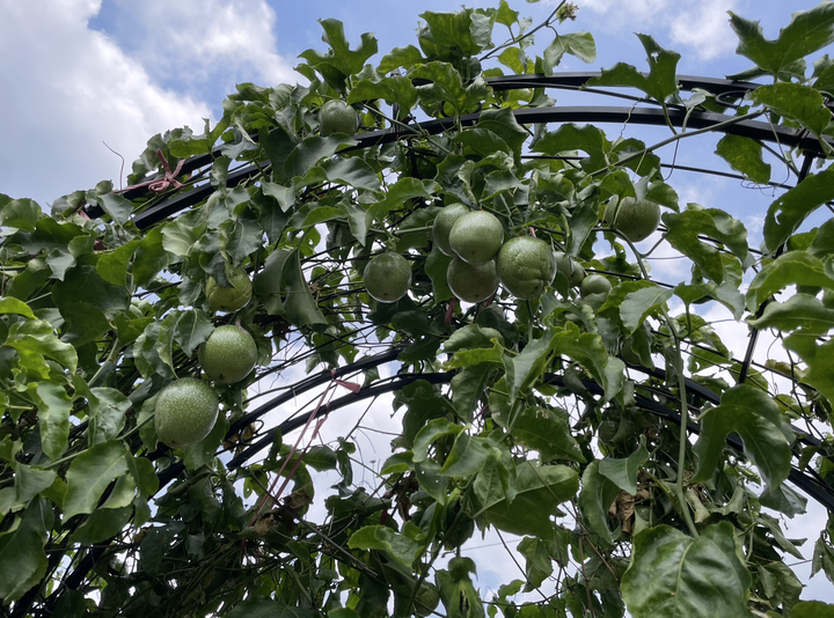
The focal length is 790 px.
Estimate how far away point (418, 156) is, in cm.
109.8
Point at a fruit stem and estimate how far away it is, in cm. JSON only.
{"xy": [681, 398], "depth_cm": 76.0}
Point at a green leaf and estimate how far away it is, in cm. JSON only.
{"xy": [751, 431], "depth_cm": 72.5}
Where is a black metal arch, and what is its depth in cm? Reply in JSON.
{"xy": [526, 118], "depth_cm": 98.4}
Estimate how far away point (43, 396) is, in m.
0.764
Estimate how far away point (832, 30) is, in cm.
83.0
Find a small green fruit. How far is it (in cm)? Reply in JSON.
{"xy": [185, 412], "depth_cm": 80.6}
